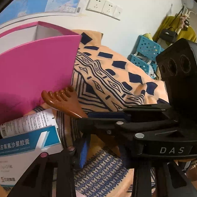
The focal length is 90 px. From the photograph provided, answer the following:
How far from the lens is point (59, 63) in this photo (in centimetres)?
11.3

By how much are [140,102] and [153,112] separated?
0.242ft

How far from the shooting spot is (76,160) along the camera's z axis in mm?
65

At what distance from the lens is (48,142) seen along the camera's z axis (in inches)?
3.51

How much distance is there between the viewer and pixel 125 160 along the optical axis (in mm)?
61

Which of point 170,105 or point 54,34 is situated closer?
point 170,105

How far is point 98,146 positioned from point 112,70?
22.0cm

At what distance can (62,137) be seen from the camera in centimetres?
11.4

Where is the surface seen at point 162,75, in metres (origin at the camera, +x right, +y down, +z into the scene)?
(0.093, -0.036, 0.112)

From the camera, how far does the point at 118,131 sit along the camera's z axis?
78mm

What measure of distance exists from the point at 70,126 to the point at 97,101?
69mm

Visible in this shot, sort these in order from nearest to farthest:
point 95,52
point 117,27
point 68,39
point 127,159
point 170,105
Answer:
point 127,159, point 68,39, point 170,105, point 95,52, point 117,27

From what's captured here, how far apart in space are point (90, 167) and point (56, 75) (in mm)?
136

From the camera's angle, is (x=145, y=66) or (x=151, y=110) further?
(x=145, y=66)

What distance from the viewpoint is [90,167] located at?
9.7 cm

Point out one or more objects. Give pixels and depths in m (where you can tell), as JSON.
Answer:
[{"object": "pink box", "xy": [27, 69], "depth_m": 0.080}, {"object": "patterned blanket", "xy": [118, 72], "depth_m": 0.275}, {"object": "brown back scratcher", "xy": [64, 100], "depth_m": 0.116}, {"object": "white tube", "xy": [27, 123], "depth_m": 0.096}, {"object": "blue-and-white medicine carton", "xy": [24, 150]}]

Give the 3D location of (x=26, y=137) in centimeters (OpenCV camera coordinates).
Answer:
(-9.0, 4.4, 8.2)

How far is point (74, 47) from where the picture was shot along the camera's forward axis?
0.112m
